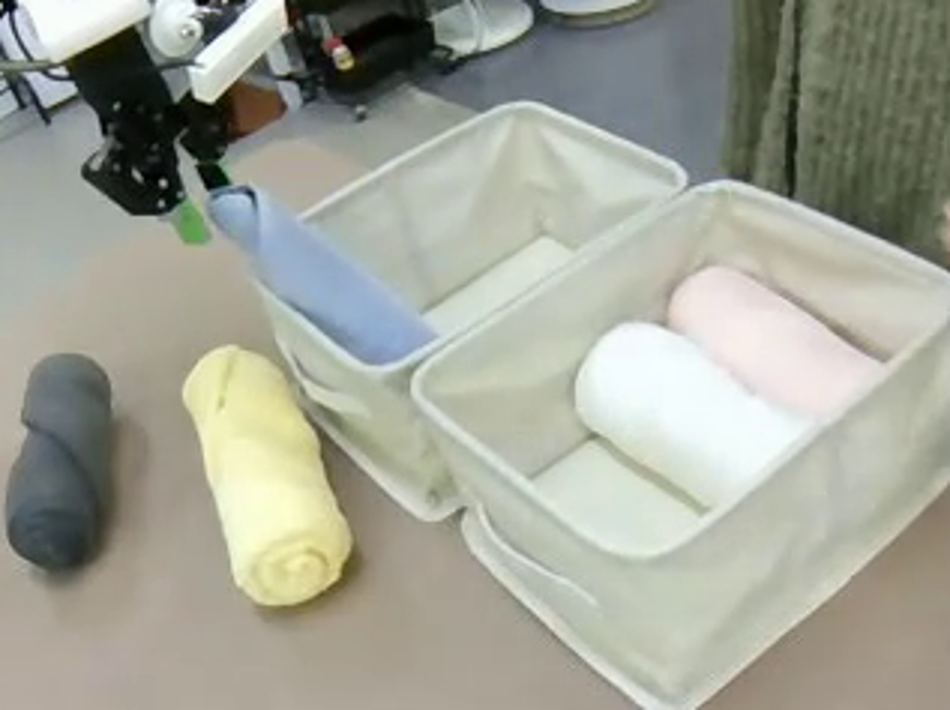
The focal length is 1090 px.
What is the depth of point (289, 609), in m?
0.74
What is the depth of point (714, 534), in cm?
51.7
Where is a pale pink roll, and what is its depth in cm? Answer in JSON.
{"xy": [741, 322], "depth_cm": 69.9}
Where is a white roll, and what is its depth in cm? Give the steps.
Position in the image: (654, 396)
Opposite edges: (646, 465), (716, 364)
Span in pixels = √((716 − 646)² + (465 − 364)²) = 123 px
Physical span ≈ 8.0 cm
Depth = focal length × physical span / span in pixels = 1090 × 8.0 / 123 = 70.9 cm
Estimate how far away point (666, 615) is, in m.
0.54
